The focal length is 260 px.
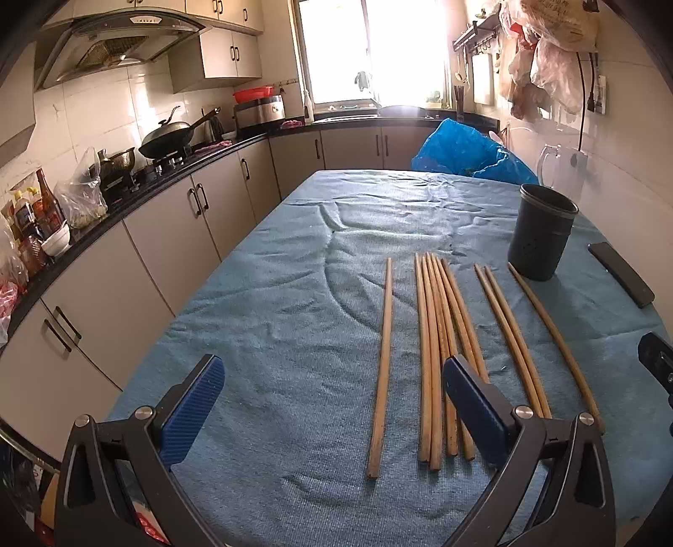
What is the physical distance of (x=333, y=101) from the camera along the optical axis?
5.758ft

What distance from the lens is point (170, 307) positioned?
2.907ft

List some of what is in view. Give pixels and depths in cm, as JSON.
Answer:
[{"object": "dark perforated holder", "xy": [540, 235], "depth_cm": 22.1}]

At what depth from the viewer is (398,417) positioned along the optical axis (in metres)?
0.16

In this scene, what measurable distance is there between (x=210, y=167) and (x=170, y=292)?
1.960 feet

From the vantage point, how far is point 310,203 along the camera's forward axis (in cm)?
46.9

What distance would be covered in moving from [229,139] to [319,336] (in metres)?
1.74

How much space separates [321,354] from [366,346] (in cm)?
3.9

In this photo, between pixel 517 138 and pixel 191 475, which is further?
pixel 517 138

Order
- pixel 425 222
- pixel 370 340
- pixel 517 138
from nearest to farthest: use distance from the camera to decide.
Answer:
pixel 370 340
pixel 425 222
pixel 517 138

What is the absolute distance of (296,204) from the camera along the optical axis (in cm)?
47.1

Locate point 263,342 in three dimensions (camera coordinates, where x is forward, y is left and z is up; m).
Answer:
(0.227, 0.065, -0.056)

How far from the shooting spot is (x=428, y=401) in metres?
0.16

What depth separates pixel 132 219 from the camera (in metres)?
0.67

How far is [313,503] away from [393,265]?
255 millimetres

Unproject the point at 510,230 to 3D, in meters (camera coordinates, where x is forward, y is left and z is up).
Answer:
(0.341, -0.283, 0.083)

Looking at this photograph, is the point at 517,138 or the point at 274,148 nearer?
the point at 517,138

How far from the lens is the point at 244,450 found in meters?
0.15
